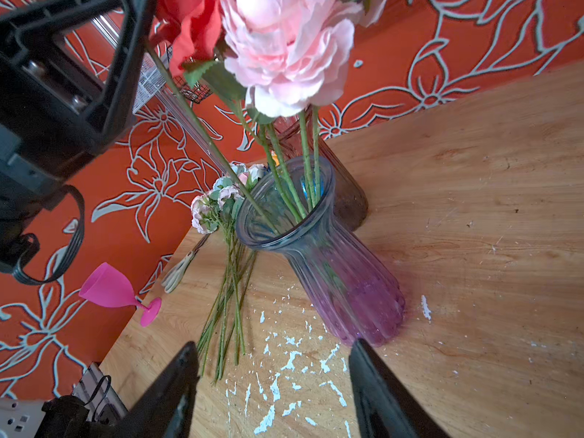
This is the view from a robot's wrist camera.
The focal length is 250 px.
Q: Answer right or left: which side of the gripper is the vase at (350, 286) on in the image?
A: right
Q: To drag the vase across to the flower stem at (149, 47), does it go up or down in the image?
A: up
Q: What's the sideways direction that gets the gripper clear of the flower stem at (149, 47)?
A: right
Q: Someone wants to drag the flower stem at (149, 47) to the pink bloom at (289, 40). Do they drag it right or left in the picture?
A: right
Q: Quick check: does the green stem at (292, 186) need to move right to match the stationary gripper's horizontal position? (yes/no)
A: no
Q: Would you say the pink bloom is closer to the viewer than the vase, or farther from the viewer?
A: closer
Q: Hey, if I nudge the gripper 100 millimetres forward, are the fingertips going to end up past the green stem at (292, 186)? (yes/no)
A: no
